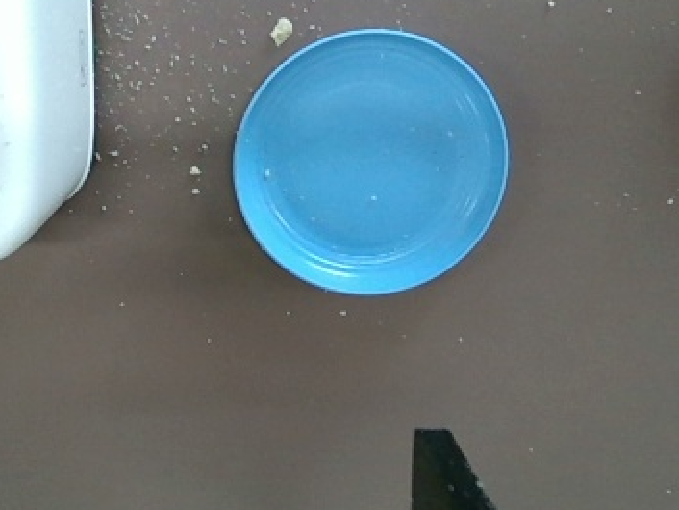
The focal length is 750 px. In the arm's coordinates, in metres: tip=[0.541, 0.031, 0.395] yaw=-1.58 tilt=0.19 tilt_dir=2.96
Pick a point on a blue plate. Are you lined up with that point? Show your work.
Blue plate: at (372, 164)
Spot straight below the gripper: (245, 102)
Gap right in the picture ≈ 0.093 m
Gap up in the picture ≈ -0.047 m
Picture right, in the arm's axes = (cos(yaw), sin(yaw)) = (cos(-1.58), sin(-1.58)) = (-0.009, -1.000)
Picture up, in the arm's axes = (-sin(yaw), cos(yaw)) = (1.000, -0.009)
Move = gap right * picture right + gap up * picture up = 0.093 * (-0.009, -1.000) + (-0.047) * (1.000, -0.009) = (-0.048, -0.093) m
Goal = tip + move = (0.541, 0.031) + (-0.048, -0.093) = (0.493, -0.062) m
Distance to move = sqrt((-0.048)^2 + (-0.093)^2) = 0.105 m
Lined up (within 0.02 m)? 0.105 >= 0.02, so no
